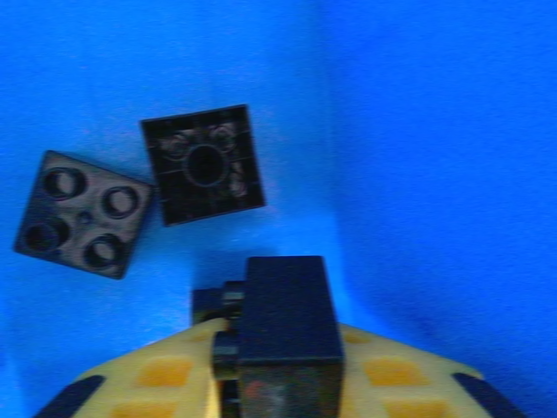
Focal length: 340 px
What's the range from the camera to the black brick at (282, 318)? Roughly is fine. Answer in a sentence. It's about 7 cm away.
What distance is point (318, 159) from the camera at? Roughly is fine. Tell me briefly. Approximately 13 cm.
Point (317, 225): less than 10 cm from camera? no
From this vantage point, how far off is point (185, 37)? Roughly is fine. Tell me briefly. About 12 cm from the camera.
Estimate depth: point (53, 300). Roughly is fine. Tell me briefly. Around 12 cm.
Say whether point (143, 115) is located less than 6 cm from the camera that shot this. no
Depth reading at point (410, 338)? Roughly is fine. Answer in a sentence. It's 10 cm away.
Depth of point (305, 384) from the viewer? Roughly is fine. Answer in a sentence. It's roughly 6 cm from the lens.
